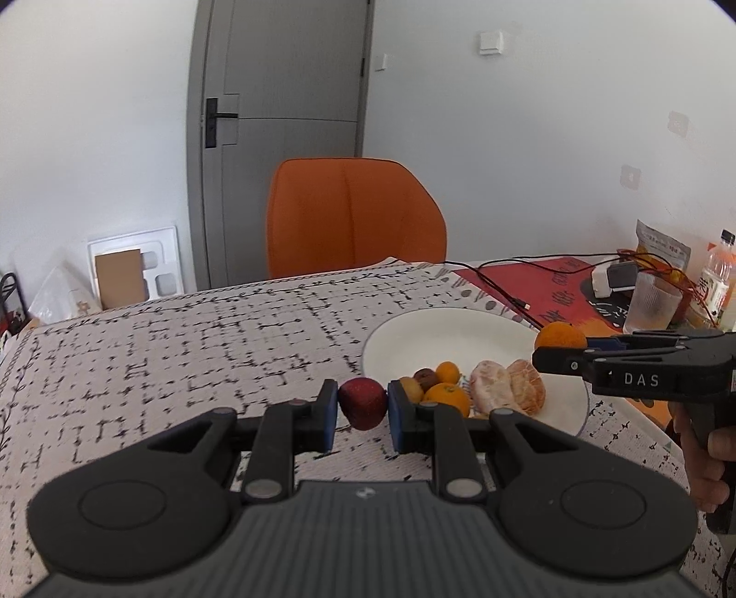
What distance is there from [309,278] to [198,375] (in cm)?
23.3

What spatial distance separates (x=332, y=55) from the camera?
1.335 meters

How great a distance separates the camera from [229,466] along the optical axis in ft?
0.262

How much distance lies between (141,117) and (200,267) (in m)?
0.782

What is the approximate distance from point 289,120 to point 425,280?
131.5cm

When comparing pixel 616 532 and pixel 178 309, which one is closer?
pixel 616 532

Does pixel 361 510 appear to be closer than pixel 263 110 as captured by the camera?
Yes

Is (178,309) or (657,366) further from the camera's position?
(178,309)

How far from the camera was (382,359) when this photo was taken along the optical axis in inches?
11.37

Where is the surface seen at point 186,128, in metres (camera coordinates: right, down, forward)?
(-0.778, -0.784, 1.199)

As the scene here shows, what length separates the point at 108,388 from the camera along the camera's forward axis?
0.810ft

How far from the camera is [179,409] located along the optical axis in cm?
24.1

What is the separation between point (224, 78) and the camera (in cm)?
117.0

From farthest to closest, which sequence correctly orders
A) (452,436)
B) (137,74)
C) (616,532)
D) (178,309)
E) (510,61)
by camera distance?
(137,74), (510,61), (178,309), (452,436), (616,532)

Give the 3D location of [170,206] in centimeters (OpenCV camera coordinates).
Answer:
(-88.2, -46.4, 132.6)

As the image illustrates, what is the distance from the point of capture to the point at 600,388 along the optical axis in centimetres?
14.9

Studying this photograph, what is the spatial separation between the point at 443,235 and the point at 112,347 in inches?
29.85

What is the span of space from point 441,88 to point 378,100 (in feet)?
1.521

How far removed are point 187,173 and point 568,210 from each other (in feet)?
4.820

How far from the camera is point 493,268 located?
23.55 inches

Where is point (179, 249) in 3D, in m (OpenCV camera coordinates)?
(-0.875, -0.278, 1.430)

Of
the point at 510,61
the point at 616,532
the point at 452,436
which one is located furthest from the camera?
the point at 510,61

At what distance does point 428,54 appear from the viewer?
107.3cm
